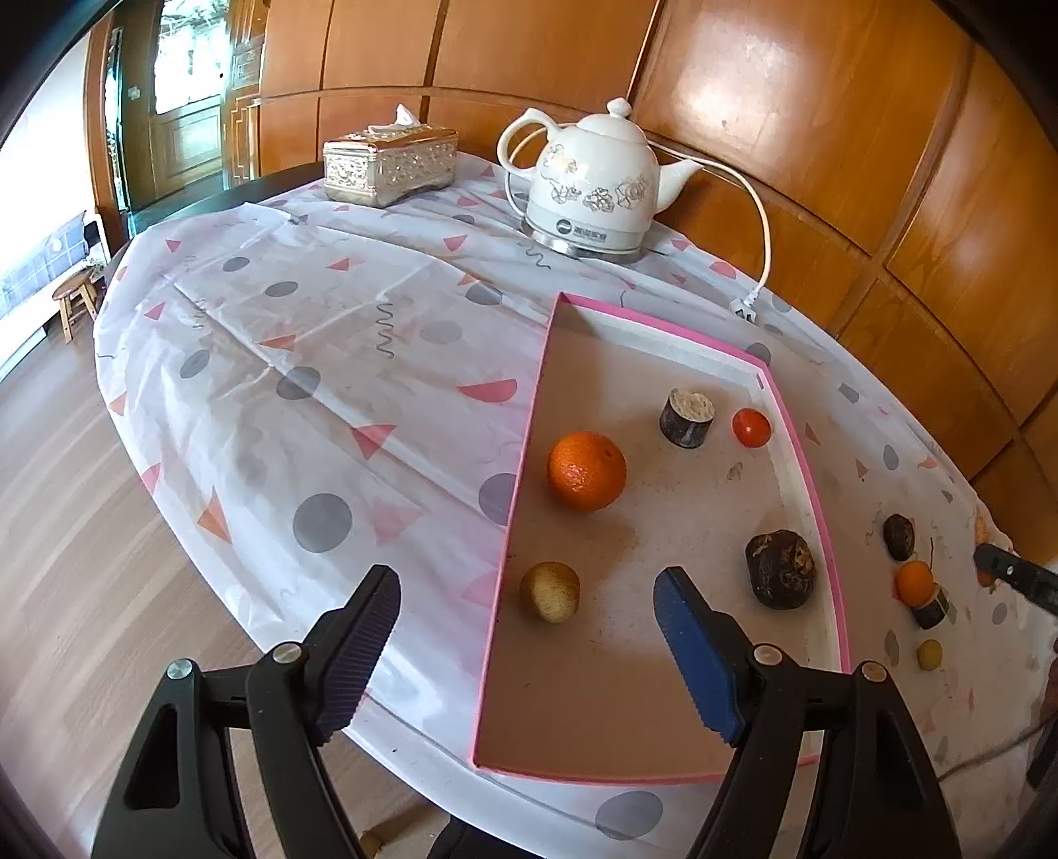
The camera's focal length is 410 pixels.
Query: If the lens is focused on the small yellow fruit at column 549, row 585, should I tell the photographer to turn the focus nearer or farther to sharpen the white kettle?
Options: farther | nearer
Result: farther
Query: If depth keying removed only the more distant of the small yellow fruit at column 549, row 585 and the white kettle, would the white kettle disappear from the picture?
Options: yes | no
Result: yes
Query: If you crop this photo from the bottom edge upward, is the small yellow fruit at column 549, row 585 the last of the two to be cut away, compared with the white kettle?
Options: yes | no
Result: no
